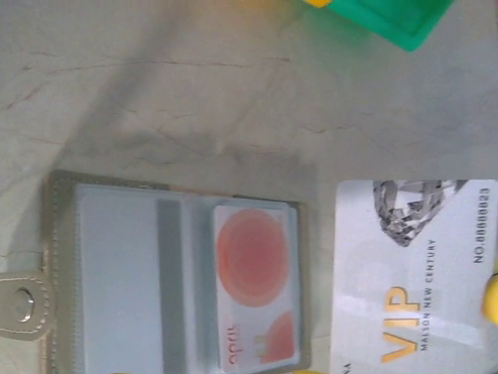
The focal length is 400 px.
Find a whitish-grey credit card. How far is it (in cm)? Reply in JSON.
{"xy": [410, 293], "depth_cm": 13.5}
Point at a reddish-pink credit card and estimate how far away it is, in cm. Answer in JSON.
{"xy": [256, 287], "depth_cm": 21.6}
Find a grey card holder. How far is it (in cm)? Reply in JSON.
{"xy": [118, 287], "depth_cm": 17.2}
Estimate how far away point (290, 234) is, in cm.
23.8
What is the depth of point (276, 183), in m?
0.249
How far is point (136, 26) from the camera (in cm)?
19.5
